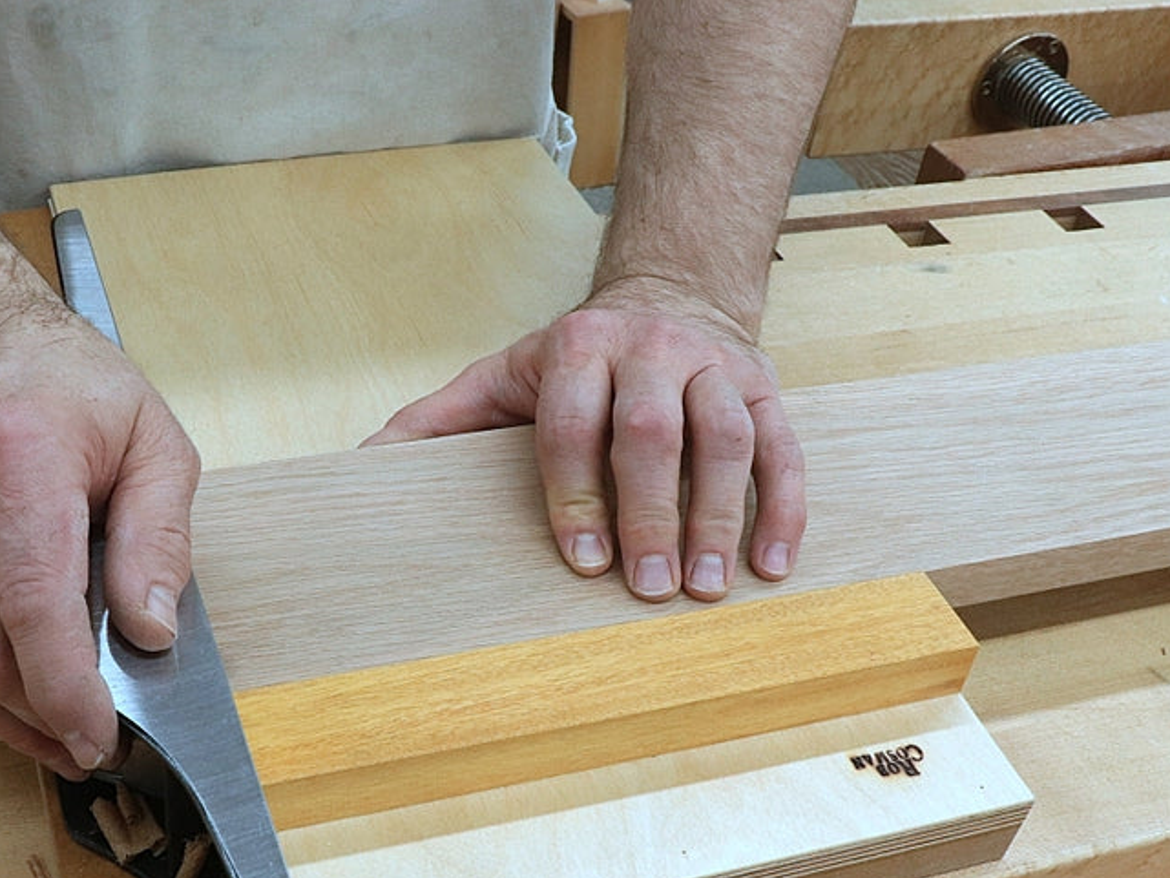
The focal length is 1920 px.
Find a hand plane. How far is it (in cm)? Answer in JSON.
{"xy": [157, 767], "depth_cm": 57.3}
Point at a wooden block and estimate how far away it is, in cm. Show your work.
Pixel: (594, 696)
Opposite edges: (254, 756), (961, 630)
Size in the image = sqrt((961 - 254)**2 + (756 - 630)**2) = 718 px
Physical size ~ 22.3 cm
Distance from the camera = focal length * physical size / size in the image = 1920 * 22.3 / 718 = 59.6 cm
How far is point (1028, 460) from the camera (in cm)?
68.0
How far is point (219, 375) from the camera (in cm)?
76.1
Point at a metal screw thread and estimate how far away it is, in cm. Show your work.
Pixel: (1041, 95)
Opposite edges: (993, 79), (1108, 117)
Size in the image = sqrt((1108 - 993)**2 + (117 - 79)**2) = 121 px
Physical size ~ 6.5 cm
Distance from the camera = focal length * physical size / size in the image = 1920 * 6.5 / 121 = 103.1 cm
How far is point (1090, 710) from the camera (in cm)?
66.9
